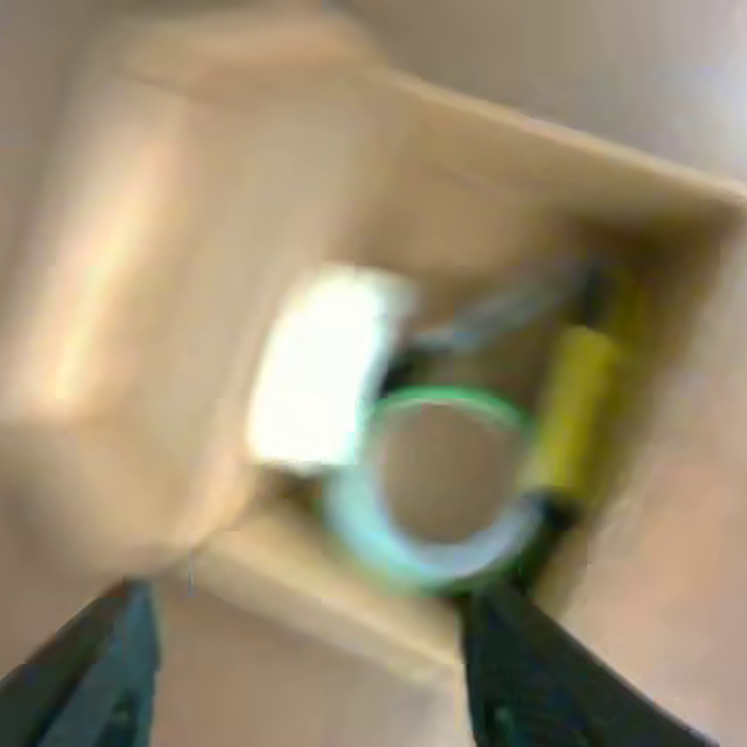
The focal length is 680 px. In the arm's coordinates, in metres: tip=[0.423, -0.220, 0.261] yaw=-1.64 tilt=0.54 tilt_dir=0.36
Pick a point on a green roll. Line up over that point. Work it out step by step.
Green roll: pixel (436, 488)
Spot straight below the gripper: (441, 455)
Error right in the image ≈ -0.003 m
Error up in the image ≈ -0.017 m
Image right, in the arm's axes = (cos(yaw), sin(yaw)) = (cos(-1.64), sin(-1.64)) = (-0.069, -0.998)
Image up, in the arm's axes = (-sin(yaw), cos(yaw)) = (0.998, -0.069)
Move = error right * image right + error up * image up = -0.003 * (-0.069, -0.998) + (-0.017) * (0.998, -0.069) = (-0.017, 0.004) m
New position = tip + move = (0.423, -0.220) + (-0.017, 0.004) = (0.406, -0.216) m
Distance to move = sqrt((-0.017)^2 + 0.004^2) = 0.017 m
Lined up before the move (within 0.02 m)? 0.017 < 0.02, so yes
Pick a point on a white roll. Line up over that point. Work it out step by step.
White roll: pixel (326, 370)
Spot straight below the gripper: (441, 455)
Error right in the image ≈ -0.046 m
Error up in the image ≈ 0.042 m
Image right, in the arm's axes = (cos(yaw), sin(yaw)) = (cos(-1.64), sin(-1.64)) = (-0.069, -0.998)
Image up, in the arm's axes = (-sin(yaw), cos(yaw)) = (0.998, -0.069)
Move = error right * image right + error up * image up = -0.046 * (-0.069, -0.998) + 0.042 * (0.998, -0.069) = (0.045, 0.043) m
New position = tip + move = (0.423, -0.220) + (0.045, 0.043) = (0.468, -0.177) m
Distance to move = sqrt(0.045^2 + 0.043^2) = 0.062 m
Lined up before the move (within 0.02 m)? 0.062 >= 0.02, so no
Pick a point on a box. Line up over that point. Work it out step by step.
Box: pixel (179, 312)
Spot straight below the gripper: (441, 455)
Error right in the image ≈ -0.148 m
Error up in the image ≈ 0.076 m
Image right, in the arm's axes = (cos(yaw), sin(yaw)) = (cos(-1.64), sin(-1.64)) = (-0.069, -0.998)
Image up, in the arm's axes = (-sin(yaw), cos(yaw)) = (0.998, -0.069)
Move = error right * image right + error up * image up = -0.148 * (-0.069, -0.998) + 0.076 * (0.998, -0.069) = (0.086, 0.142) m
New position = tip + move = (0.423, -0.220) + (0.086, 0.142) = (0.509, -0.078) m
Distance to move = sqrt(0.086^2 + 0.142^2) = 0.166 m
Lined up before the move (within 0.02 m)? 0.166 >= 0.02, so no
